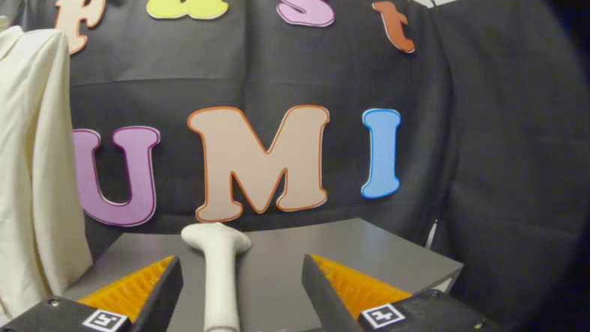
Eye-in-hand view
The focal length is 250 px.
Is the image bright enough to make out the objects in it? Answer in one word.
Yes

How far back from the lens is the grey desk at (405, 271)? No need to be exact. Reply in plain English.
Measured from the camera, the grey desk at (405, 271) is 12 inches away.

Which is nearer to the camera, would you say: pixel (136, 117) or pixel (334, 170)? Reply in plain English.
Weighing pixel (136, 117) against pixel (334, 170) for camera distance, the nearer is pixel (136, 117).

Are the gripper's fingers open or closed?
The gripper's fingers are open.

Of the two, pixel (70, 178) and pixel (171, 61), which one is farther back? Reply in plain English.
In this photo, of pixel (70, 178) and pixel (171, 61), the more distant one is pixel (171, 61).

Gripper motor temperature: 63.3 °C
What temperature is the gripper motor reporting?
The gripper motor is reporting 63.3 °C.

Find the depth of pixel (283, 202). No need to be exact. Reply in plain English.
The depth of pixel (283, 202) is 24 inches.

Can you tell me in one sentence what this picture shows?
A two-fingered gripper with orange pads points toward a grey table with a white T-shaped object, in front of a black cloth decorated with colourful cut-out letters, with a cream-coloured garment or cloth on the left.

